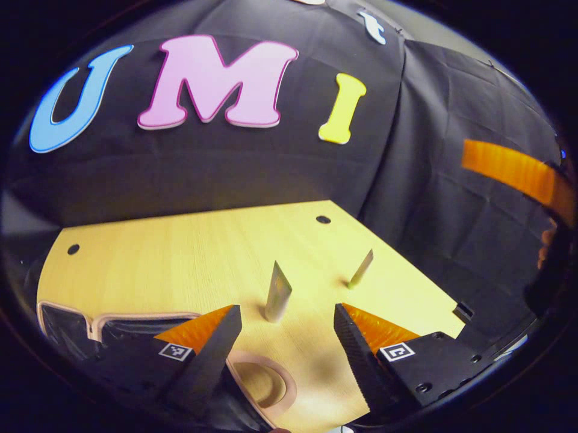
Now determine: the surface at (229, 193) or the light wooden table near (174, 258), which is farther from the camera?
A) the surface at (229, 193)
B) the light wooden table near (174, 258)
A
